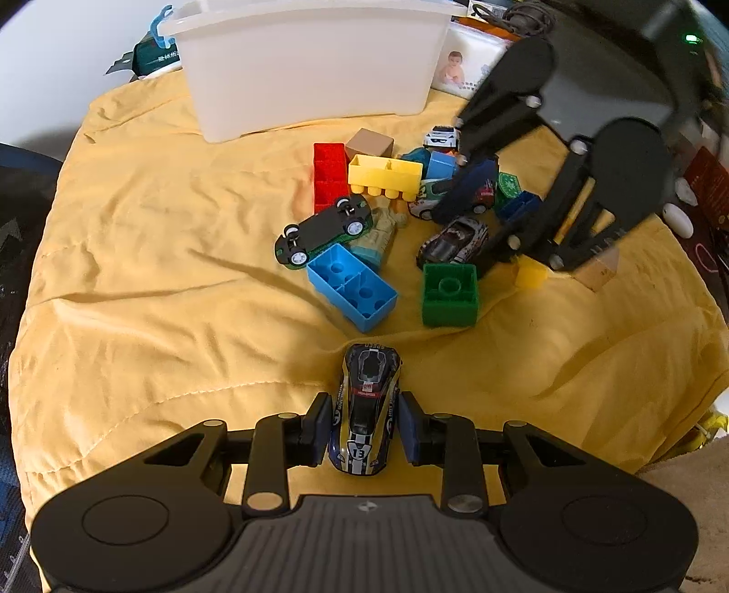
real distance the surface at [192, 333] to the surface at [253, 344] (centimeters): 4.0
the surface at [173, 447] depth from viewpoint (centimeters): 7.6
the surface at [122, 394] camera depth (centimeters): 15.5
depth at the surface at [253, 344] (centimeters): 17.7
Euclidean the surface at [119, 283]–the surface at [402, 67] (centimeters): 31.2
